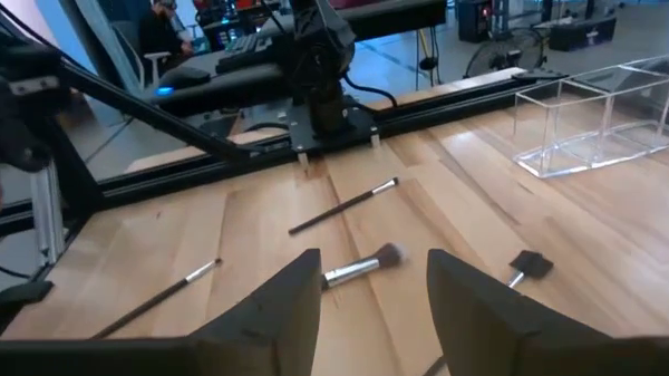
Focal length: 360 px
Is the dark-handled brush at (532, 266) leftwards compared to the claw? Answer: No.
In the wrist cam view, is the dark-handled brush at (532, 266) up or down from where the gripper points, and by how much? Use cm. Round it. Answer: Down by 9 centimeters.
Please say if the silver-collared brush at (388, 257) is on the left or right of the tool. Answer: Right.
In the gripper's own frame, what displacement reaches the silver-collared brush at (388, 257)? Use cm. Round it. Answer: Right by 3 centimeters, down by 10 centimeters, forward by 18 centimeters.
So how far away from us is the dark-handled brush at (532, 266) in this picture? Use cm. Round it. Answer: Approx. 28 centimeters.
